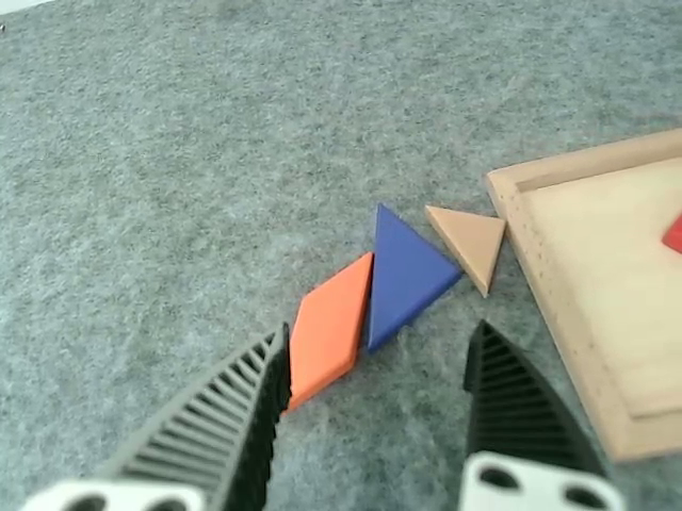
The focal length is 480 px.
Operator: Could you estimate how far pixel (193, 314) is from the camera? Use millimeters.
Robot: 205 mm
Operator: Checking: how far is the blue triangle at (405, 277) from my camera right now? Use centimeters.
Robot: 18.5 cm
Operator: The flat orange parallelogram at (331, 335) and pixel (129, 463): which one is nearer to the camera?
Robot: pixel (129, 463)
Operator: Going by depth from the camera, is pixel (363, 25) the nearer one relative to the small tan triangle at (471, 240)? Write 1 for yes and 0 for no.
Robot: 0
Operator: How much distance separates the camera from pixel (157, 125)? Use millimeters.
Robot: 269 mm
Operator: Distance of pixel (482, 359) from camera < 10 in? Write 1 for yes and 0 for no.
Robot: 1
